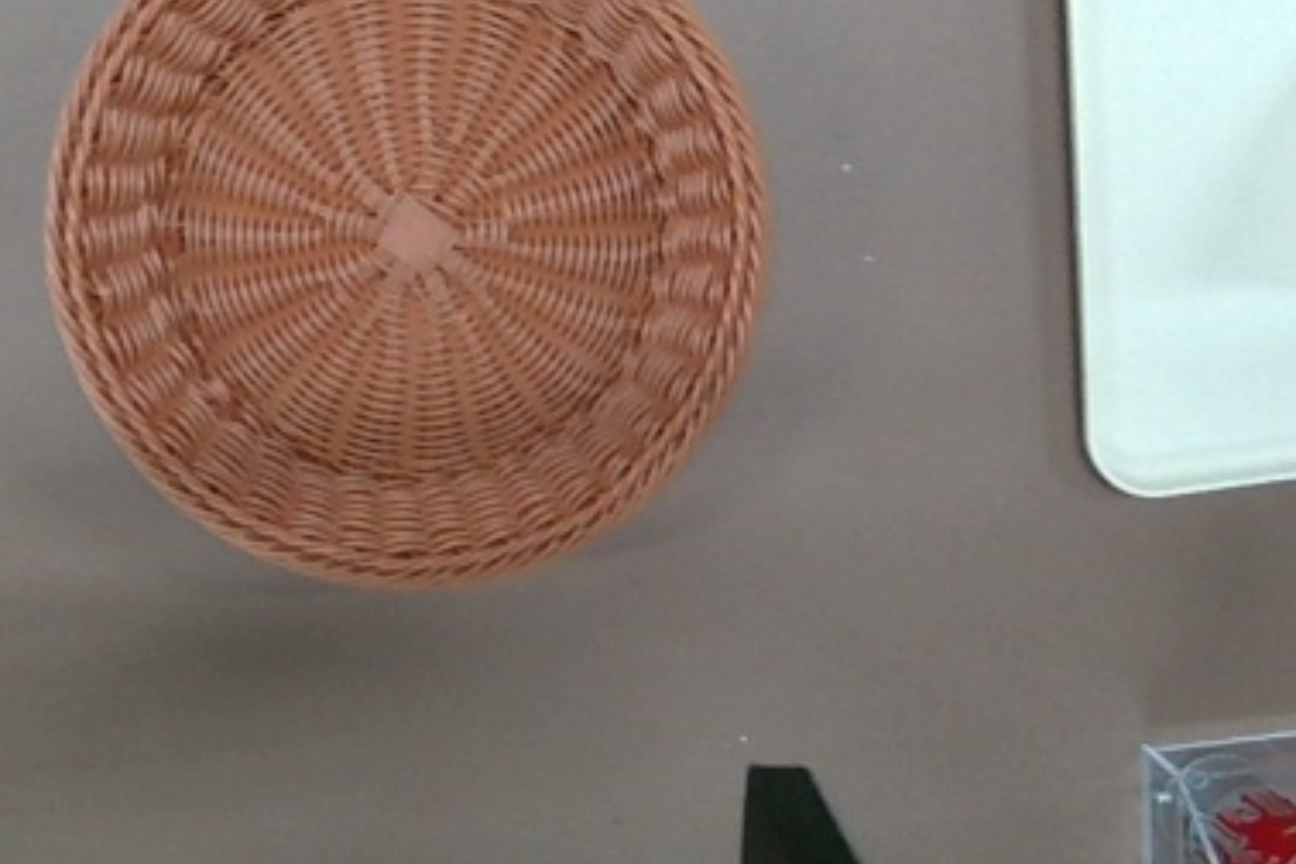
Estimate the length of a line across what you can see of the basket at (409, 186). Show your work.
Physical size ≈ 28.9 cm
Edges: (49, 226), (762, 226)
Size in pixels = 762 - 49 = 713 px
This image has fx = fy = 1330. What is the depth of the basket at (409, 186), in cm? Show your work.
Depth = focal length · physical size / size in pixels = 1330 · 28.9 / 713 = 53.9 cm
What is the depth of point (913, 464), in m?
0.618
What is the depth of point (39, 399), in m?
0.604
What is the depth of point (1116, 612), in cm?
63.2
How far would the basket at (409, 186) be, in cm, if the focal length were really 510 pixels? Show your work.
Depth = focal length · physical size / size in pixels = 510 · 28.9 / 713 = 20.7 cm
